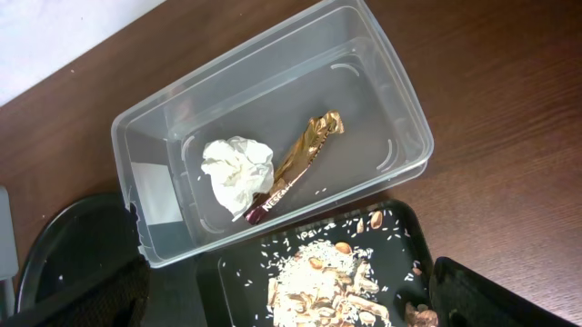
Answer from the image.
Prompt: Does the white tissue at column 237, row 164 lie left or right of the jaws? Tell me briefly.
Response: Going by the photo, left.

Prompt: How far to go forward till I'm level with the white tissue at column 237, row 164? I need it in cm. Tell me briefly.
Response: 24.9 cm forward.

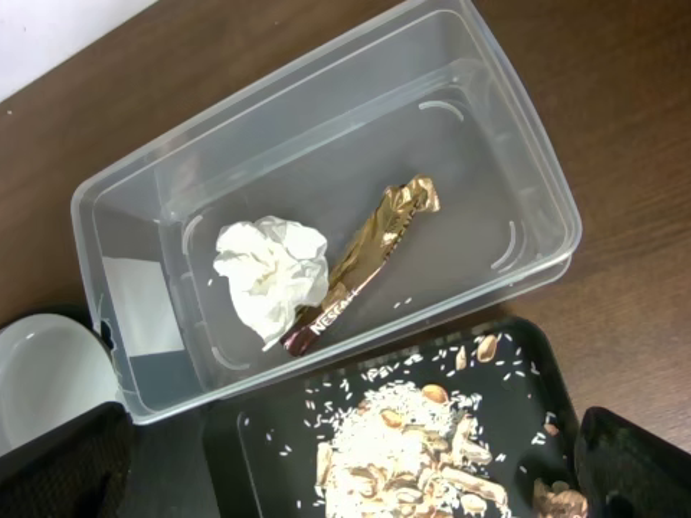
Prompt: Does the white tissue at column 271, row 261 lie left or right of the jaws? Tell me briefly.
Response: Going by the photo, left.

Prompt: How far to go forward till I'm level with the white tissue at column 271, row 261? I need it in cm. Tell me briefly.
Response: 25.0 cm forward.

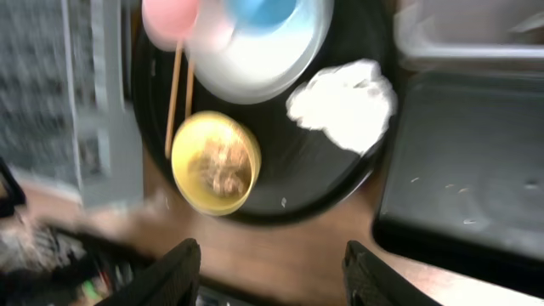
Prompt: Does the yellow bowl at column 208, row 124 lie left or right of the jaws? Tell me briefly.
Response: Going by the photo, left.

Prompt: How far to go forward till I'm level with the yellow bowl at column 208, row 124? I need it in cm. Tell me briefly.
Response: 25.4 cm forward.

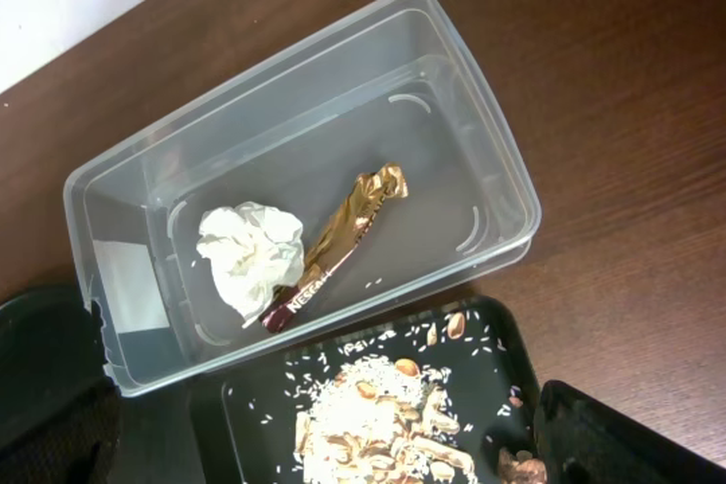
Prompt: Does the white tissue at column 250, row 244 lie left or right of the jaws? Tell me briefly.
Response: Going by the photo, left.

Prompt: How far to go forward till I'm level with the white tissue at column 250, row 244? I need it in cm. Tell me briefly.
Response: 24.9 cm forward.

